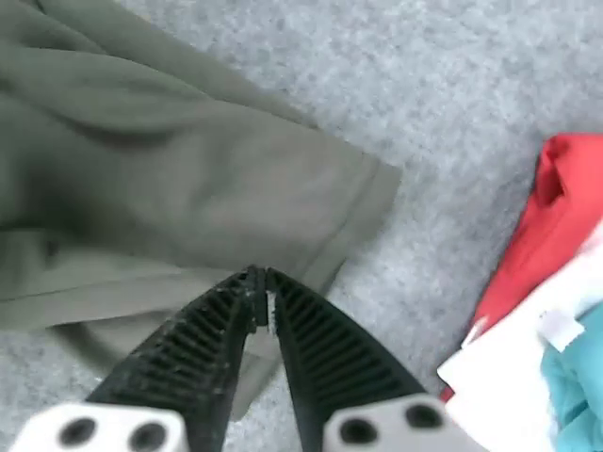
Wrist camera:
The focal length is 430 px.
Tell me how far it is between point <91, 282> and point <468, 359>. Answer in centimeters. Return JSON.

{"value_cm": 17.7}

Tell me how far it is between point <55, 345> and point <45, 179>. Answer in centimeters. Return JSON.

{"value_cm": 8.7}

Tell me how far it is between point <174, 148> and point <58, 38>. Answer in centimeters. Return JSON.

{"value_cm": 6.0}

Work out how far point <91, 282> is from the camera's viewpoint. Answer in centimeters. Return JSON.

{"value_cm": 19.5}

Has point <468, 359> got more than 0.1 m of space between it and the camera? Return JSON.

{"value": true}

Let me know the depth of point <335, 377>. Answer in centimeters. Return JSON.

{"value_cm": 8.9}

